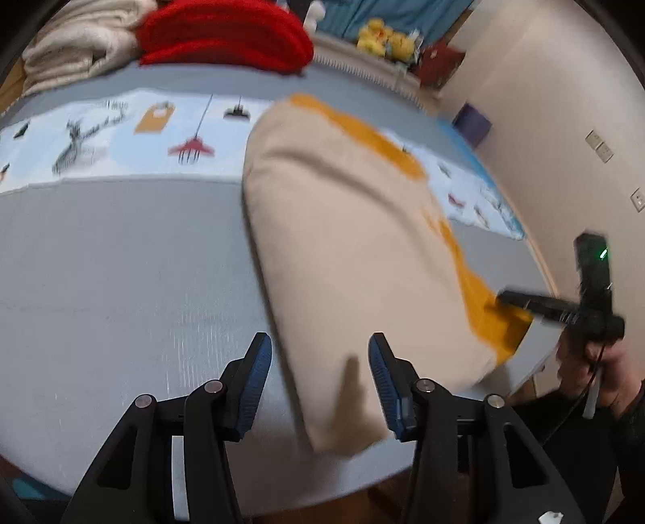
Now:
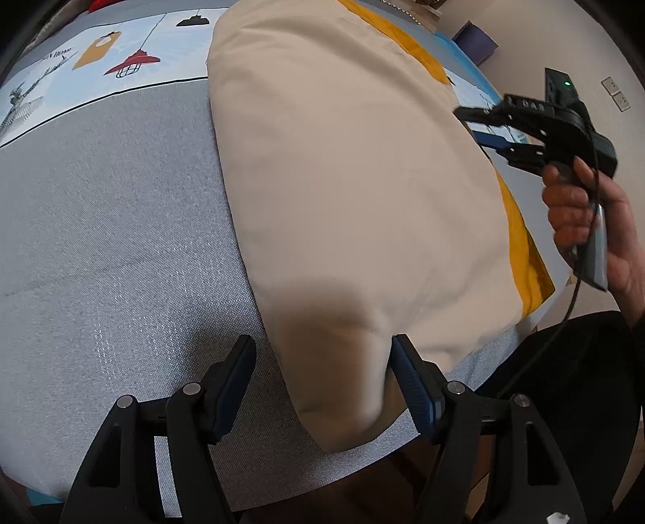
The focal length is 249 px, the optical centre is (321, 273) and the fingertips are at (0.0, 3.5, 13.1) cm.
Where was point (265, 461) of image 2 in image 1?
[276, 472]
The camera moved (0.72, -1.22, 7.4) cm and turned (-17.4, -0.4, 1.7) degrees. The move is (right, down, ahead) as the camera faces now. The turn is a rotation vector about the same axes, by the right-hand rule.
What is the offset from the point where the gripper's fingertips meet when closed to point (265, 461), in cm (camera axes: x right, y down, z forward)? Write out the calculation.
In image 1: (276, 472)
Lens distortion: too large to triangulate
Depth by eye ≈ 12.9 cm
Right of the camera ≈ -3.8 cm
Down from the camera ≈ 12.7 cm
From the fingertips = (right, down, depth) - fingertips = (-3.8, 12.7, 12.9) - (0.0, 3.5, 13.1) = (-3.8, 9.2, -0.2) cm
Is that point where the fingertips would close? no
